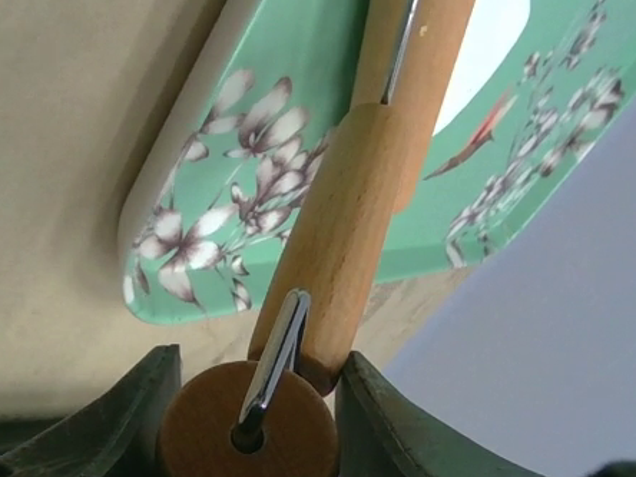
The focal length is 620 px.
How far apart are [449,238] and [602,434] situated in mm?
273

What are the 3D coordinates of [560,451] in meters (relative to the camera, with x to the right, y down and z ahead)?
(0.227, 0.201, 0.596)

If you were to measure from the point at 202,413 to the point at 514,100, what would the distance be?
12.44 inches

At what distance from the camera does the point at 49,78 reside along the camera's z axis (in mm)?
142

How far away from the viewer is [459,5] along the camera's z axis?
185 millimetres

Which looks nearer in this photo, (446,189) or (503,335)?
(446,189)

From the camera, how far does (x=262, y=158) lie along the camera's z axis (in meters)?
0.223

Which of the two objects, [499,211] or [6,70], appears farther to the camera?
[499,211]

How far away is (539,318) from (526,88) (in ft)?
1.077

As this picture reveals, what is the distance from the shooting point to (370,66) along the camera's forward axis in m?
0.198

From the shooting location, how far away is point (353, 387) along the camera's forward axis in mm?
116

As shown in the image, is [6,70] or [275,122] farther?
[275,122]

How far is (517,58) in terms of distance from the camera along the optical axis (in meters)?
0.326

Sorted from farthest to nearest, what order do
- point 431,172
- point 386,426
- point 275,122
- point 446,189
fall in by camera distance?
1. point 446,189
2. point 431,172
3. point 275,122
4. point 386,426

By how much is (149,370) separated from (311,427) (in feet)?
0.124

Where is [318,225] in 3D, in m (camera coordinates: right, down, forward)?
(0.000, -0.003, 0.163)

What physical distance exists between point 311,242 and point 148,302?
8.4cm

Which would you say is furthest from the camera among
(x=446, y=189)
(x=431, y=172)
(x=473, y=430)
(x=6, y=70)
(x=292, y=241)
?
(x=473, y=430)

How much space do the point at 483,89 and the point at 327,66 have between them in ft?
0.442

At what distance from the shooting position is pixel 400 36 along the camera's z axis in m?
0.189

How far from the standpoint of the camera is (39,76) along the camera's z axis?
13.9cm

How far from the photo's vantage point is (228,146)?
0.205 meters

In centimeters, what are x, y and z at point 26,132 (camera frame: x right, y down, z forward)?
(-7.1, -2.6, 14.7)
